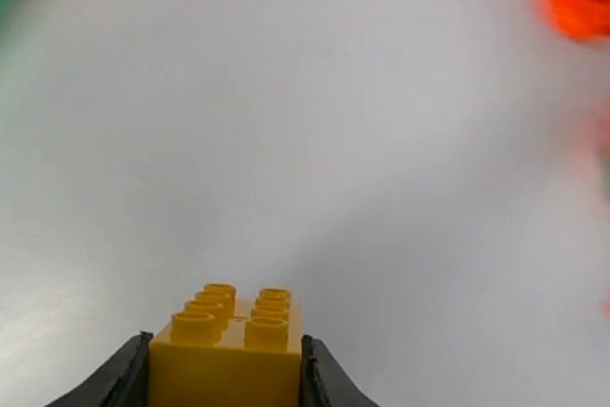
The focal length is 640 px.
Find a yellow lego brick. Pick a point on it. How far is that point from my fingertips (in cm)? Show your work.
Where the fingertips would meet: at (226, 349), depth ≈ 14.9 cm
Yellow lego brick: at (227, 355), depth ≈ 12.8 cm
Forward = object depth - fingertip depth = 12.8 - 14.9 = -2.1 cm
Right of the fingertips ≈ 0.1 cm
Down from the fingertips ≈ -0.1 cm
Total distance = sqrt(forward^2 + right^2 + down^2) = sqrt((-2.1)^2 + 0.1^2 + (-0.1)^2) = 2.1 cm
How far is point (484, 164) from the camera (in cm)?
35.5
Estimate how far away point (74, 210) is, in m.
0.317
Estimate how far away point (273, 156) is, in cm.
33.6
